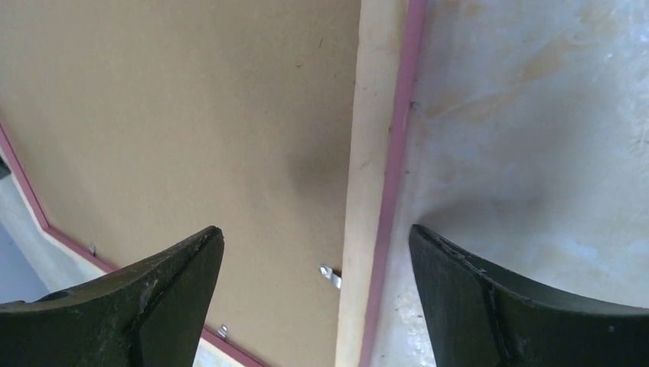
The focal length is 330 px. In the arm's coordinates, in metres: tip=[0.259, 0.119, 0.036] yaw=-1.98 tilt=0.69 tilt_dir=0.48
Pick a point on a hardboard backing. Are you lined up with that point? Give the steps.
Hardboard backing: at (177, 99)
Going straight down, the gripper lands at: (341, 209)
Offset right in the picture ≈ -0.112 m
Offset up in the picture ≈ 0.043 m
Picture right, in the arm's axes = (cos(yaw), sin(yaw)) = (cos(-1.98), sin(-1.98)) = (-0.398, -0.917)
Picture up, in the arm's axes = (-sin(yaw), cos(yaw)) = (0.917, -0.398)
Move = offset right * picture right + offset up * picture up = -0.112 * (-0.398, -0.917) + 0.043 * (0.917, -0.398) = (0.084, 0.086) m
Goal = tip + move = (0.259, 0.119) + (0.084, 0.086) = (0.343, 0.205) m
Distance to move = sqrt(0.084^2 + 0.086^2) = 0.120 m
Lined up (within 0.02 m)? 0.120 >= 0.02, so no
